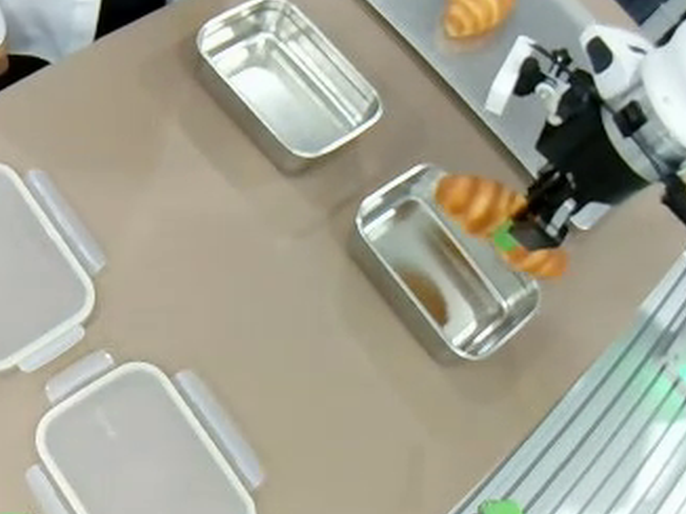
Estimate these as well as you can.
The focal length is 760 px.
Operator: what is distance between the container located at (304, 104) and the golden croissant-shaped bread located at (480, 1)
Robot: The 3D distance between the container located at (304, 104) and the golden croissant-shaped bread located at (480, 1) comes to 28.2 centimeters.
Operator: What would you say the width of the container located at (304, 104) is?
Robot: The span of the container located at (304, 104) from edge to edge is 18.7 centimeters.
